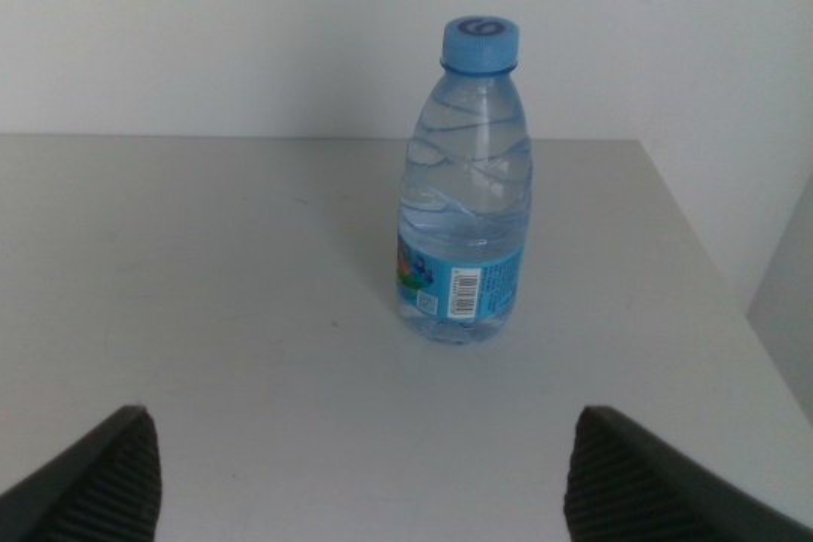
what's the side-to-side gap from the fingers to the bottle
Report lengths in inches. 2.1 inches to the right.
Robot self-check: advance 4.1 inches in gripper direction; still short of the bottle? Yes.
